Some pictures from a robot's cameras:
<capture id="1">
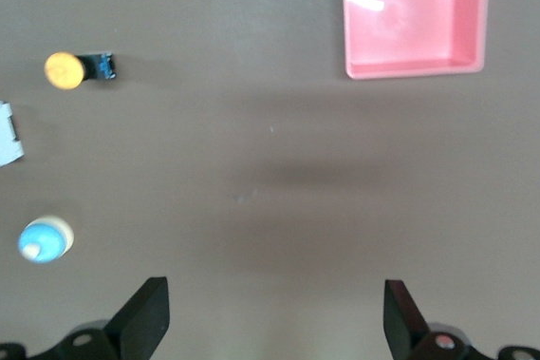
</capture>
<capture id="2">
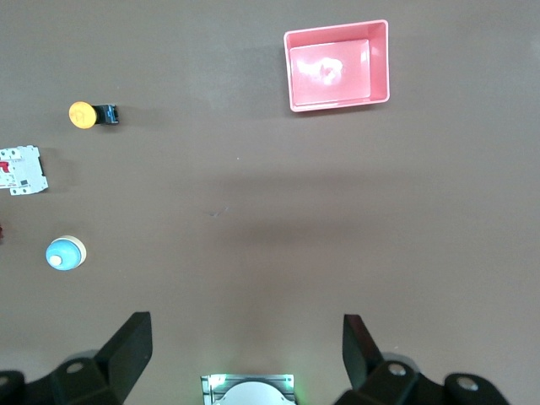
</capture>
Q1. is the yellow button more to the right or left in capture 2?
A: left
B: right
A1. A

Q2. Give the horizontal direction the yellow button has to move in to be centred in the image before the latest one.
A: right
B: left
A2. A

